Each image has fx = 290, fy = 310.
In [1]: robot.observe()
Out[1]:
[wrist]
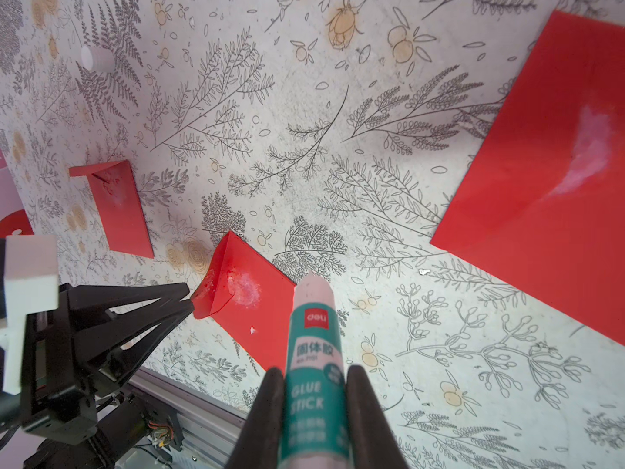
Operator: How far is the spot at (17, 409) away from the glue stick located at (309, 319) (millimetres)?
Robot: roughly 223 millimetres
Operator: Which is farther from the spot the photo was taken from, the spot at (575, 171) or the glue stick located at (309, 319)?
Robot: The spot at (575, 171) sits farther back.
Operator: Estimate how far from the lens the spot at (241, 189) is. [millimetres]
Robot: Maybe 247 millimetres.
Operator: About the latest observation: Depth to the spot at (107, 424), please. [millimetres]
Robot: 467 millimetres or so.
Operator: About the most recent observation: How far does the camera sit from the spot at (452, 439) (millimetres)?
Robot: The depth is 214 millimetres.
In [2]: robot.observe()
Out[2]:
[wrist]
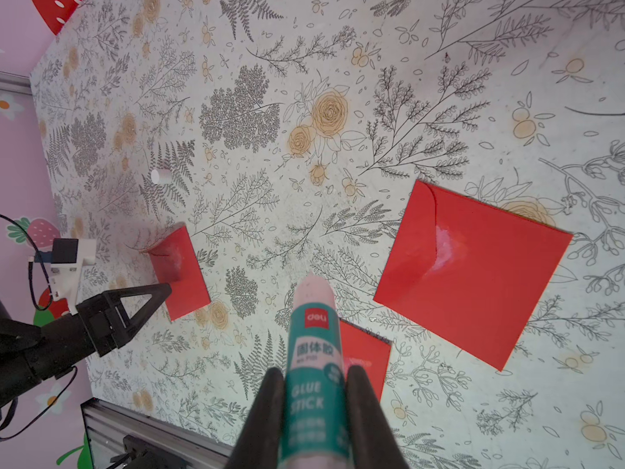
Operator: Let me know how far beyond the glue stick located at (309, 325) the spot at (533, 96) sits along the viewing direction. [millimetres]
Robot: The spot at (533, 96) is farther by 101 millimetres.
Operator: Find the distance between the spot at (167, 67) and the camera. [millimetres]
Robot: About 401 millimetres from the camera.
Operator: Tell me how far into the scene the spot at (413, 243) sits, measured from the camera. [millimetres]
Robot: The spot at (413, 243) sits about 256 millimetres away.
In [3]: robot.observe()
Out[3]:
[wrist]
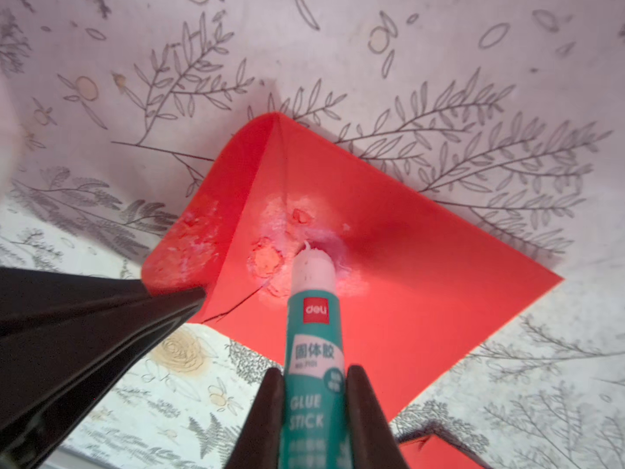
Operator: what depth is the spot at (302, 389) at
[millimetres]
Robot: Depth: 78 millimetres.
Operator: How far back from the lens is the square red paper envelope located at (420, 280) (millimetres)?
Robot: Maybe 123 millimetres.
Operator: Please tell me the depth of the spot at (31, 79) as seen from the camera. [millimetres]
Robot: Its depth is about 94 millimetres.
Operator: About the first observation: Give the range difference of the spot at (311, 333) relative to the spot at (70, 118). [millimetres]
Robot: That's about -273 millimetres.
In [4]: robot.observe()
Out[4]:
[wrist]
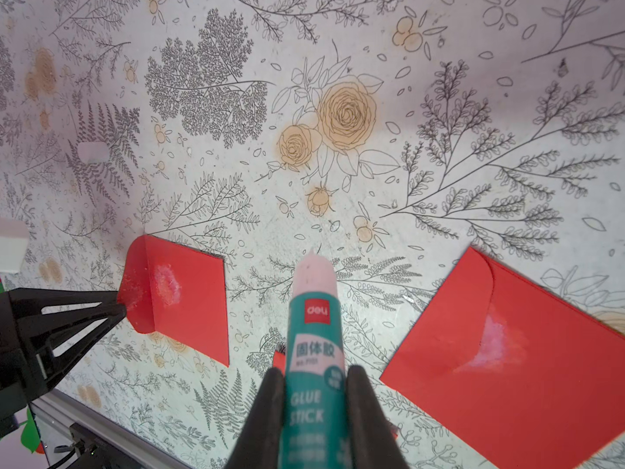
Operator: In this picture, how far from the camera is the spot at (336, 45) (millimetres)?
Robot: It's about 175 millimetres away.
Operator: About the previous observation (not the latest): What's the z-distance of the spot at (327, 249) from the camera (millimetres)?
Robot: I'd say 116 millimetres.
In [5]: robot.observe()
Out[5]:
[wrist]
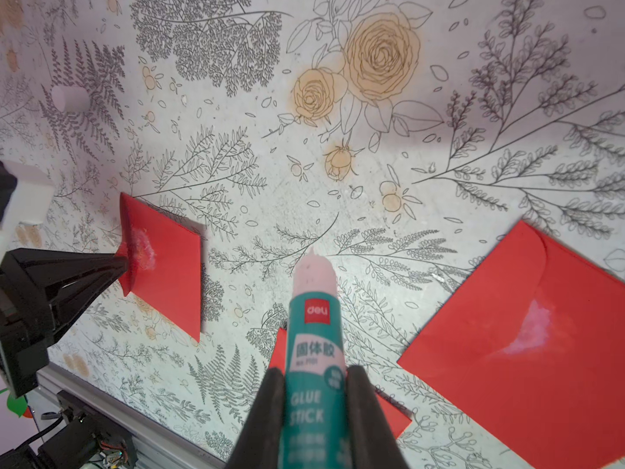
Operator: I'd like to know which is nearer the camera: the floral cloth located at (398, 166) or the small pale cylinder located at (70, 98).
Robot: I'd say the floral cloth.
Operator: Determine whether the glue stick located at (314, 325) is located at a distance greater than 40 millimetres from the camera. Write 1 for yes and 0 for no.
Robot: 1
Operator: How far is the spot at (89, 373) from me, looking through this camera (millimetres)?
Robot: 468 millimetres from the camera.
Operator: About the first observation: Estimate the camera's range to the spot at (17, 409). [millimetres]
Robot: The spot at (17, 409) sits about 193 millimetres away.
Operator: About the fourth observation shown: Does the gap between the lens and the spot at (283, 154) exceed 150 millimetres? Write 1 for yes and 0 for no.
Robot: 1
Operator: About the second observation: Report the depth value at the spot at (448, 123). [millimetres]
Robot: I'd say 228 millimetres.
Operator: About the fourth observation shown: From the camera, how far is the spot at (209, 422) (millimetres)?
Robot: Depth: 351 millimetres.
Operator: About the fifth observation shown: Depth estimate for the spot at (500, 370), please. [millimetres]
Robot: Somewhere near 172 millimetres.
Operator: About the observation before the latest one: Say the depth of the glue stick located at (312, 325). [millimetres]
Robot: The glue stick located at (312, 325) sits about 97 millimetres away.
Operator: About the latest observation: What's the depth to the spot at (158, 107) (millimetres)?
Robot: The camera is 230 millimetres from the spot at (158, 107).
